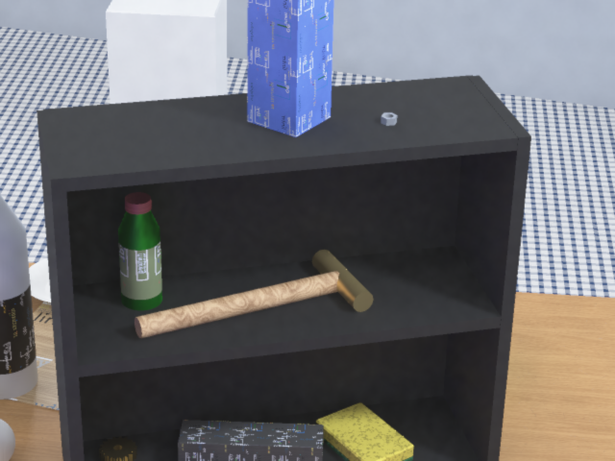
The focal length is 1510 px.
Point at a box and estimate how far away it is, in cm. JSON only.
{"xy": [249, 441], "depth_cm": 187.5}
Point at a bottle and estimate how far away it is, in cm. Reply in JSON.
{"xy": [139, 254], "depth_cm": 173.7}
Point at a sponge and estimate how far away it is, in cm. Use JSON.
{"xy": [363, 436], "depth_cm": 191.4}
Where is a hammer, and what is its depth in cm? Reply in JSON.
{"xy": [261, 299], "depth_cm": 176.4}
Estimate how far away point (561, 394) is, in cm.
207.2
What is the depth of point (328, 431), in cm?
192.4
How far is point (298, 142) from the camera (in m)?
1.64
